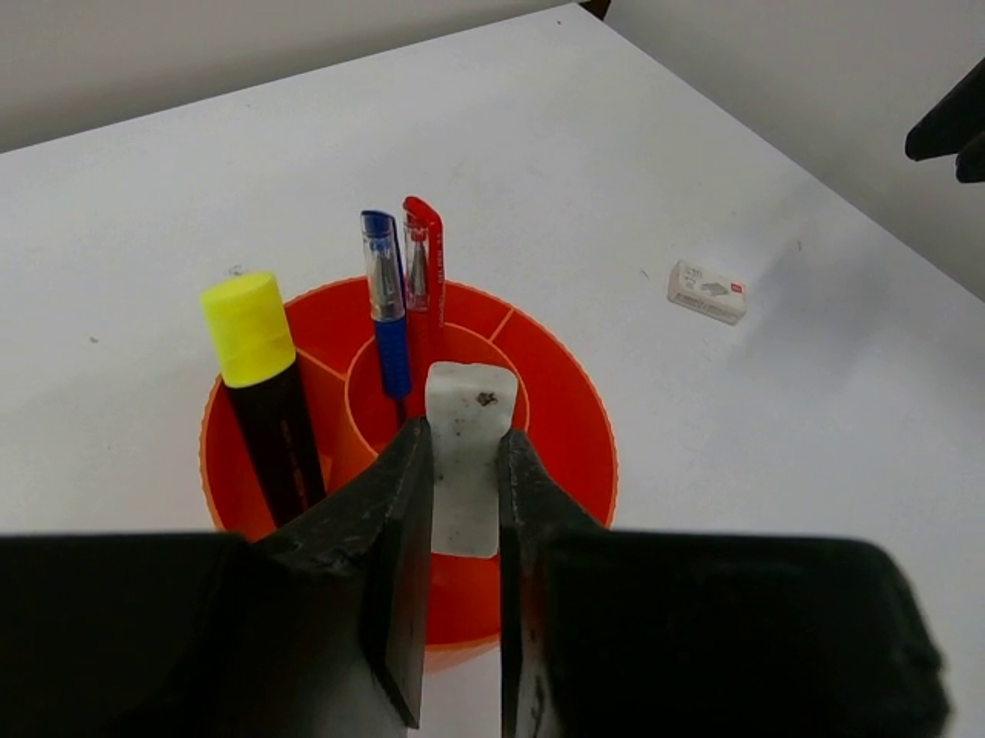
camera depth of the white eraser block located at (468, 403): 13.7cm
